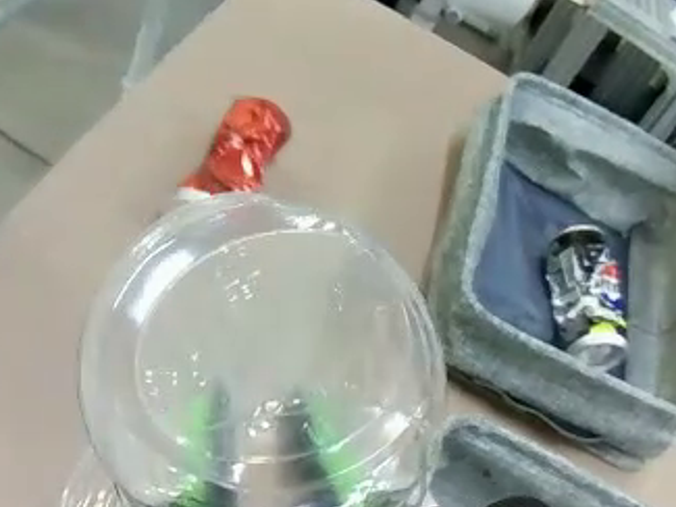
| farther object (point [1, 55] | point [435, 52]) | Point [1, 55] |
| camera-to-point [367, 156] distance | 24.7 inches |
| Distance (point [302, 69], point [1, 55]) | 52.7 inches |
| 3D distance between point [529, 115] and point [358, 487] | 24.2 inches |
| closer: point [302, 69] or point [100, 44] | Point [302, 69] |
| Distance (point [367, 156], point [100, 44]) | 57.1 inches |
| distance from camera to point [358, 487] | 3.2 inches |
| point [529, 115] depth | 25.7 inches |
